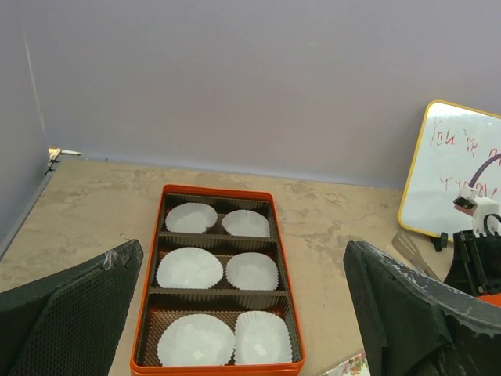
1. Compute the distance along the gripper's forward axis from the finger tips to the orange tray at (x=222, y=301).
about 11.8 cm
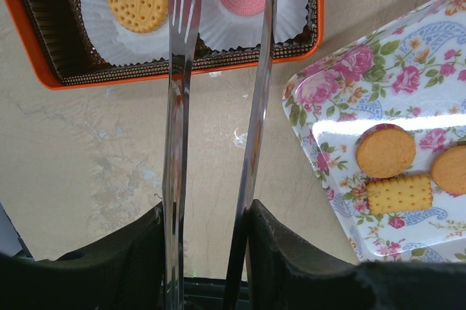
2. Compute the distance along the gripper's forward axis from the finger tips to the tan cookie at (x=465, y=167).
about 5.4 cm
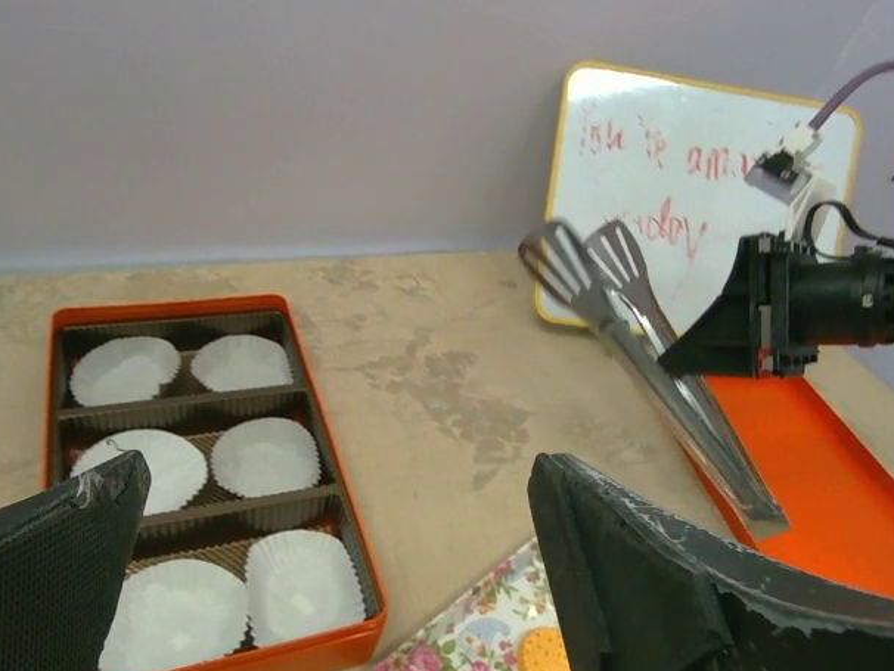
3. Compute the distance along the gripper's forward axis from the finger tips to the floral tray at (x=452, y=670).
about 4.9 cm
